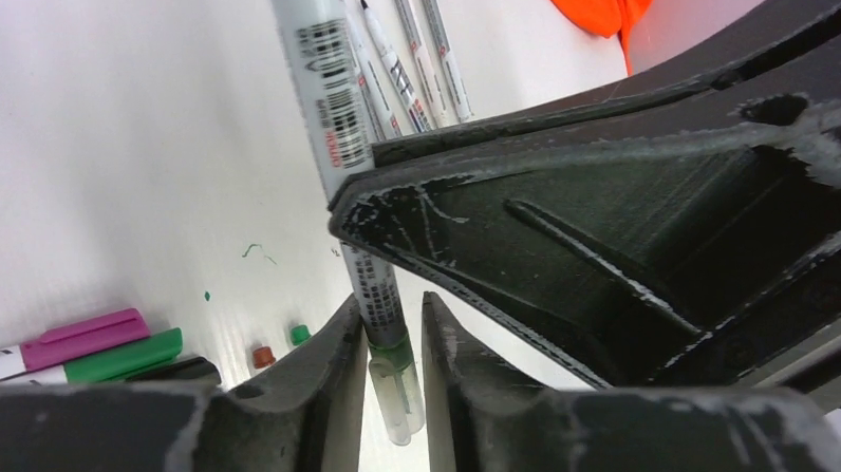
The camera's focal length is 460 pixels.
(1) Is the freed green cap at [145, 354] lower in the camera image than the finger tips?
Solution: yes
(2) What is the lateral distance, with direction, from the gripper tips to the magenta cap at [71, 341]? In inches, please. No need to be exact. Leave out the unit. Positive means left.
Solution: +5
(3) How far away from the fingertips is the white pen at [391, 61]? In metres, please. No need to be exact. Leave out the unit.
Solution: 0.20
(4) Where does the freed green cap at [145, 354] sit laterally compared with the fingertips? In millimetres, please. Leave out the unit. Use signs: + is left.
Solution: +102
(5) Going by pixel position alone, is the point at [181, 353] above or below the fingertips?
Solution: below
